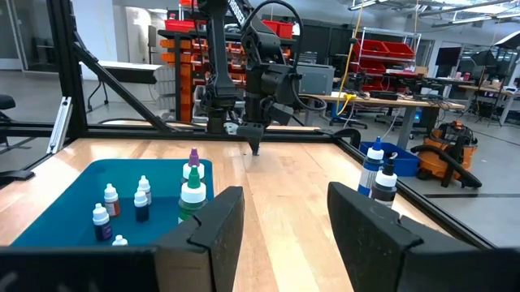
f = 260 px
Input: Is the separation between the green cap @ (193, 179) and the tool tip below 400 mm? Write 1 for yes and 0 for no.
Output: 1
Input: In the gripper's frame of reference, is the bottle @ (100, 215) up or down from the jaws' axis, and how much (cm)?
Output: Down: 13.9 cm
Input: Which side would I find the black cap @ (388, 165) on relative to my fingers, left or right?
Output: Right
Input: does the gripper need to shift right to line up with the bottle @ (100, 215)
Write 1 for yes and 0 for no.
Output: 0
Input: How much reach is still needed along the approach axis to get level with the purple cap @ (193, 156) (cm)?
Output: About 22.1 cm
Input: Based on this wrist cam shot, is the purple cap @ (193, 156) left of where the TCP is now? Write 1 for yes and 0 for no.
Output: 1
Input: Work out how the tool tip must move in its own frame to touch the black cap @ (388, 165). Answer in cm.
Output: Right: 17.7 cm / down: 10.5 cm / forward: 25.5 cm
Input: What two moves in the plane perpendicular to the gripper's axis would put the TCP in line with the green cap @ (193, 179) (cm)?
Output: Left: 8.6 cm / down: 8.2 cm
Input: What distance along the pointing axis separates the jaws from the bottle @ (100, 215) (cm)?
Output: About 18.0 cm
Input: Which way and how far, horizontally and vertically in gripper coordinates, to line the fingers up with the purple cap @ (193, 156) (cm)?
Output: Left: 9.8 cm / down: 7.7 cm
